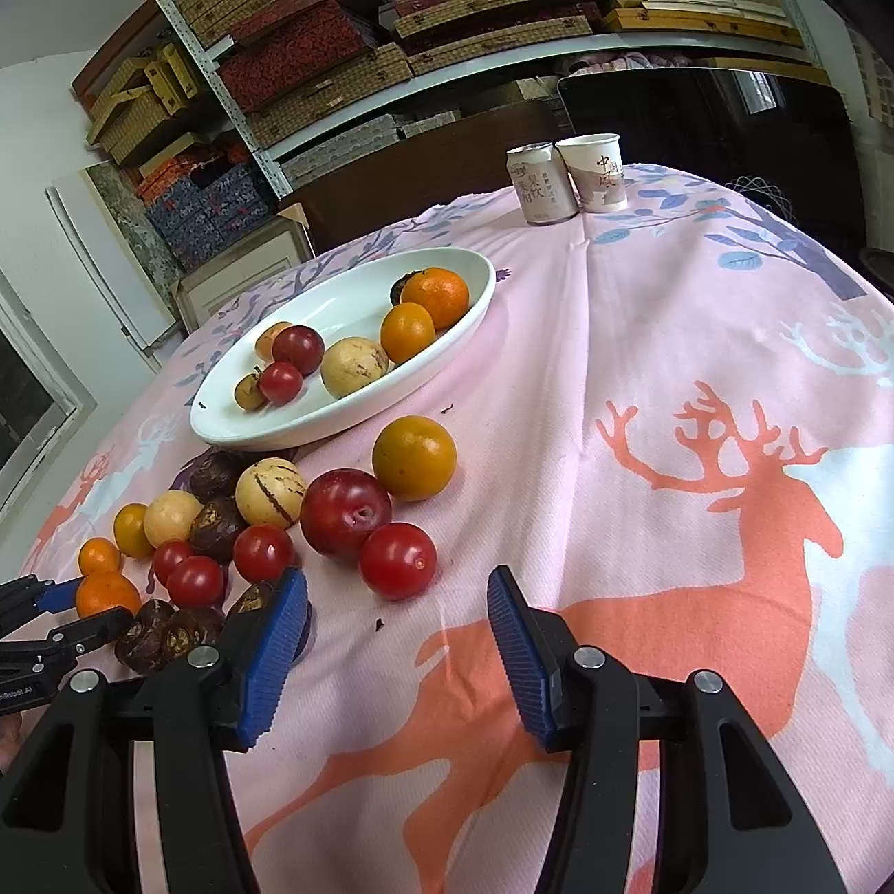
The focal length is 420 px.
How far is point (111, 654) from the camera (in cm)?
20.6
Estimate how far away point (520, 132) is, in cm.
85.3
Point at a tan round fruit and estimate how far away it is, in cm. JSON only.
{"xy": [271, 488], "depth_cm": 20.9}
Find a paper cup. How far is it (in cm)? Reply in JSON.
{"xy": [593, 159], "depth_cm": 31.2}
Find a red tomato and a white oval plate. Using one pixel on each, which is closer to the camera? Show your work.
Red tomato: at (397, 560), depth: about 14.9 cm
White oval plate: at (348, 305), depth: about 38.9 cm
Compare the depths: 14.9 < 38.9
Answer: red tomato
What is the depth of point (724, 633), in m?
0.091
